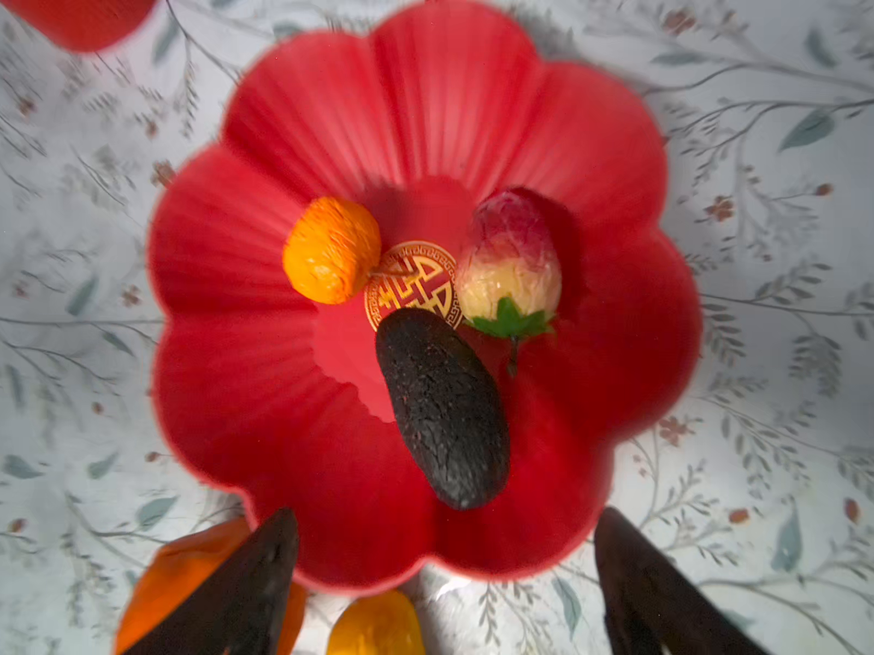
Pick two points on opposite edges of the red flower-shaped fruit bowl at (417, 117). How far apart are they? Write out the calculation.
Physical size: about 23.9 cm
Edges: (353, 35), (477, 578)
Size in the image = sqrt((477 - 353)^2 + (578 - 35)^2) = 557 px
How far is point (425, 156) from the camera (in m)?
0.215
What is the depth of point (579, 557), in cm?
19.0
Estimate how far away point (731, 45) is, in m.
0.207
